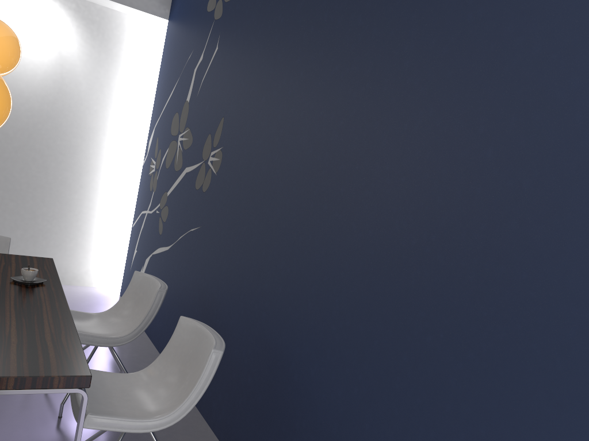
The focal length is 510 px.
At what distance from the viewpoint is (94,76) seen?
227 inches

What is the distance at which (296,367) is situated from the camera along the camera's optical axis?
2443 millimetres

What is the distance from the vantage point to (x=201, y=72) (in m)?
4.43

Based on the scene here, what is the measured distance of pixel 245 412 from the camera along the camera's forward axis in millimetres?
2826

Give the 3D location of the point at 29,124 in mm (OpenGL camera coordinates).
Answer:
(-2864, 1042, -5515)

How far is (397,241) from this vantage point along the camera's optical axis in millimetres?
1955

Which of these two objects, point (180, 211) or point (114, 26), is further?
point (114, 26)

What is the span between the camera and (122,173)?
19.8 feet

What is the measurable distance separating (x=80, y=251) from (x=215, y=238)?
3.07 m

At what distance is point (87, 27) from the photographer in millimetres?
5650

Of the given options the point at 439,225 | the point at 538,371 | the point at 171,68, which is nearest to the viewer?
the point at 538,371

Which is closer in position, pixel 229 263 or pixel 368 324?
pixel 368 324

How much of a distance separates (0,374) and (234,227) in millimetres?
1808

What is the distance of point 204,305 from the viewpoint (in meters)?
3.59

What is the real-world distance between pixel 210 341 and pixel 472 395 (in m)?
1.26

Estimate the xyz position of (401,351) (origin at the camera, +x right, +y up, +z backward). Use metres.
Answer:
(0.39, -0.48, -1.85)

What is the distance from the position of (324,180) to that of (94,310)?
11.9 ft

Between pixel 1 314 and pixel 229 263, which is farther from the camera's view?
pixel 229 263

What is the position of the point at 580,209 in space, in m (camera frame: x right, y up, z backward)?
(0.76, 0.03, -1.35)

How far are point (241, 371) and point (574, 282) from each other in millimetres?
2043

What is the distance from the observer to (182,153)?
4575 mm

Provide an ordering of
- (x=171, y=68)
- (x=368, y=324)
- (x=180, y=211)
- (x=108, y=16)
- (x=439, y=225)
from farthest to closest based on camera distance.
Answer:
(x=108, y=16) → (x=171, y=68) → (x=180, y=211) → (x=368, y=324) → (x=439, y=225)

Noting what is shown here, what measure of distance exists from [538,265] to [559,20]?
72 centimetres
